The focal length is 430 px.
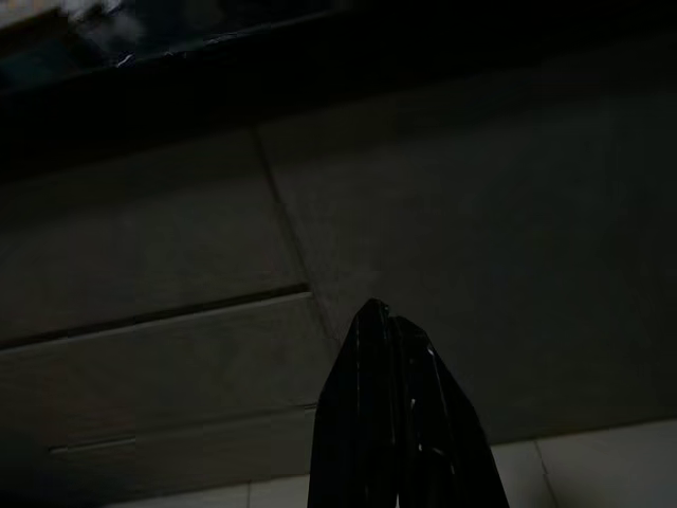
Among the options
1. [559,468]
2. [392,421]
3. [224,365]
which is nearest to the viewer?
[392,421]

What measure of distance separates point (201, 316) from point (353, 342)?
1.301 ft

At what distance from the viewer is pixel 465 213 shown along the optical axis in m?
0.388

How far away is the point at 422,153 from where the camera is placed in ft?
1.123

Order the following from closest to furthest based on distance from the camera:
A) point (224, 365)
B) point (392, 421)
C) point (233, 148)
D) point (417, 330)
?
point (392, 421), point (417, 330), point (233, 148), point (224, 365)

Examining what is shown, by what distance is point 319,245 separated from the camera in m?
0.400

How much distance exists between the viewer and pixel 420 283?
446 mm

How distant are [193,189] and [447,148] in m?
0.208

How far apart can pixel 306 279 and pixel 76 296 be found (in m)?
0.228

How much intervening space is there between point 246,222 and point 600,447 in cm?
80.3

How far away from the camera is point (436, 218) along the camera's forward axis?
390 millimetres

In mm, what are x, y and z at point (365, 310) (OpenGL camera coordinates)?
(6, -15, -105)

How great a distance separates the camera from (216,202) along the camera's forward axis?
36.0cm

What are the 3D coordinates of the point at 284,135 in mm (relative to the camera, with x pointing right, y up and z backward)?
(-43, 86, -322)

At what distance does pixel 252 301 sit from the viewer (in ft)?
1.468

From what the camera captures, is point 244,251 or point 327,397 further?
point 244,251

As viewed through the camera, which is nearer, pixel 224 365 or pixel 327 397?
pixel 327 397

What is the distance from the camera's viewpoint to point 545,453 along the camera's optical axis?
794 mm

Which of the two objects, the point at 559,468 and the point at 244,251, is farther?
the point at 559,468

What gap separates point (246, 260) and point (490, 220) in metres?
0.231

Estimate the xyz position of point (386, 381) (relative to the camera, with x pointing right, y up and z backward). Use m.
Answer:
(0.008, -0.024, -0.080)

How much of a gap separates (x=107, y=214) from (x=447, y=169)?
0.941ft

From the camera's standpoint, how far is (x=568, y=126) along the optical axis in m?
0.337
